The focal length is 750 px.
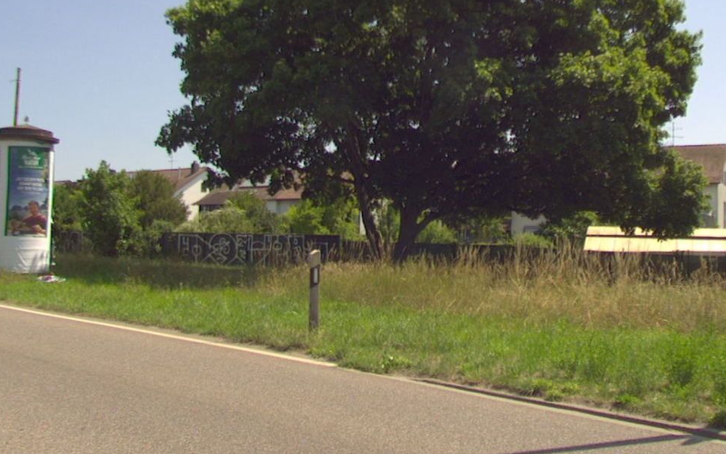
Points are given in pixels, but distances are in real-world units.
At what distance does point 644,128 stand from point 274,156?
12928mm

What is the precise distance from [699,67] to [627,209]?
19.7 feet

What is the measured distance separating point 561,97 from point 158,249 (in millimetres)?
25522

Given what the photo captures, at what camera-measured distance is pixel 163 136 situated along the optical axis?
26.3 metres

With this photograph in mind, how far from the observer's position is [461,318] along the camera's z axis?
12.0m

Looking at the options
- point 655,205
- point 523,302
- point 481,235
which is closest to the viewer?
point 523,302

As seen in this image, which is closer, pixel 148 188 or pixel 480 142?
pixel 480 142

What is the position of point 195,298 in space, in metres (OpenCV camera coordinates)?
(-3.37, 1.39, 15.45)

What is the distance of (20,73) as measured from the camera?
1730 inches

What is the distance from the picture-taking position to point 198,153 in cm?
2725

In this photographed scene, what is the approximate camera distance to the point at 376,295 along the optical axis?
1423 cm

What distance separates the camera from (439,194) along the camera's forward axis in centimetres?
2556

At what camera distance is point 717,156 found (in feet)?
200

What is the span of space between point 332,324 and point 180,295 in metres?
6.47

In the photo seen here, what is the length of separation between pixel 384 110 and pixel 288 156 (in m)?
4.77

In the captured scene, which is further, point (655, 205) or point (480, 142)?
point (655, 205)

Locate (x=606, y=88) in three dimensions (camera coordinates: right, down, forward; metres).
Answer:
(6.32, -3.48, 19.16)

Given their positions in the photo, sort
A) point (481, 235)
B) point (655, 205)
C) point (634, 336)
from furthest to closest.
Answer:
point (481, 235) > point (655, 205) > point (634, 336)

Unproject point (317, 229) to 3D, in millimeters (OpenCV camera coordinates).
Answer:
(-2388, 119, 40597)

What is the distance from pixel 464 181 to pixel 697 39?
9546 mm

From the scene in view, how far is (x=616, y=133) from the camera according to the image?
19.3 meters

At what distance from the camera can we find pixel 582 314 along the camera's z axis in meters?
11.3

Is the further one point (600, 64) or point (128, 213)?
point (128, 213)
